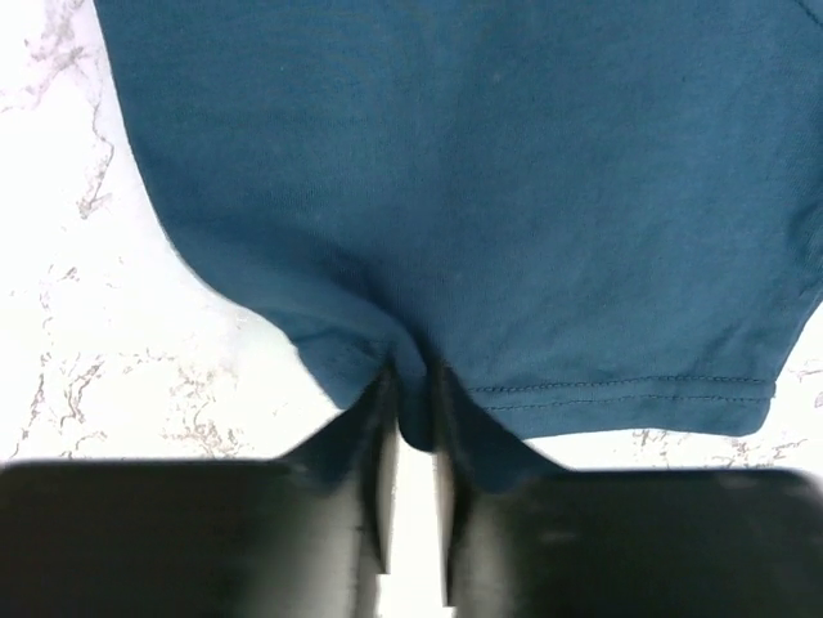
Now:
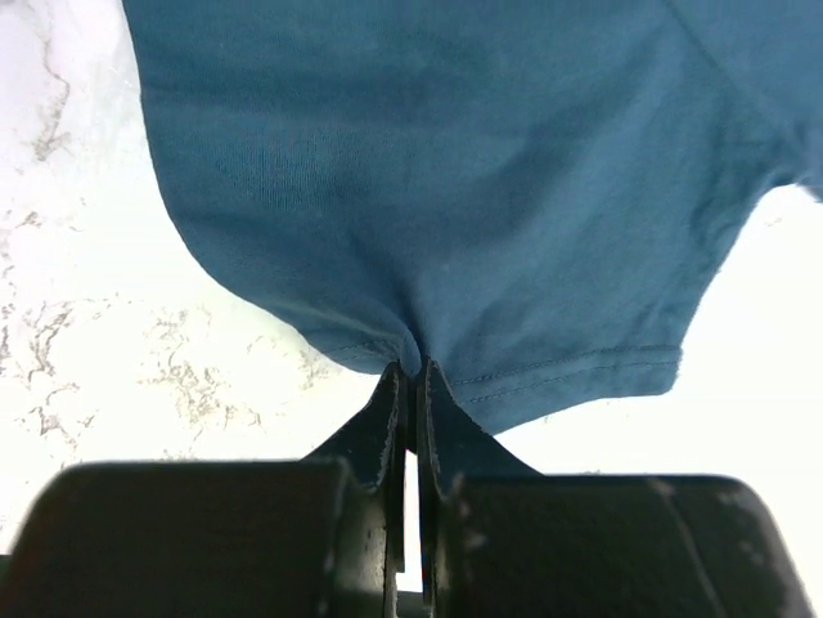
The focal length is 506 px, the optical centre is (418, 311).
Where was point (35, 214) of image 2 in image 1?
[75, 269]
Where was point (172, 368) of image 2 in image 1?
[197, 426]
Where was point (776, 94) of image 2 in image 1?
out of view
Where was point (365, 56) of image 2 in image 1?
[414, 125]
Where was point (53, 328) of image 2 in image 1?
[85, 379]
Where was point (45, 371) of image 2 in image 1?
[76, 418]
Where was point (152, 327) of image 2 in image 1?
[179, 385]
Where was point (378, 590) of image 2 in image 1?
on the gripper
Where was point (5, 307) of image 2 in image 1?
[43, 355]
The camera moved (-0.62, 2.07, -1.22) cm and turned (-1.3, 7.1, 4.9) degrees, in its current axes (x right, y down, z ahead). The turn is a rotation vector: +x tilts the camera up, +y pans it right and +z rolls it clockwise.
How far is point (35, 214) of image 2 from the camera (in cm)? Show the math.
Match in image 1: (75, 269)
Lens distortion: small
Without the rotation = (75, 269) rotated by (1.3, -7.1, -4.9) degrees = (-29, 288)
Parallax in y = 288 - 214 = 74 px
Pixels from centre = 288 - 311 = -23 px
Depth = (focal length * move down - pixels from centre * move ahead) / parallax = (506 * 2.07 - (-23) * (-1.22)) / 74 = (1047.42 - 28.06) / 74 = 1019.36 / 74 = 13.8 cm
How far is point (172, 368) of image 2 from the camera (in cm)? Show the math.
Match in image 1: (197, 426)
Lens distortion: small
Without the rotation = (197, 426) rotated by (1.3, -7.1, -4.9) degrees = (130, 443)
Parallax in y = 443 - 368 = 75 px
Pixels from centre = 443 - 311 = 132 px
Depth = (focal length * move down - pixels from centre * move ahead) / parallax = (506 * 2.07 - 132 * (-1.22)) / 75 = (1047.42 - (-161.04)) / 75 = 1208.46 / 75 = 16.1 cm
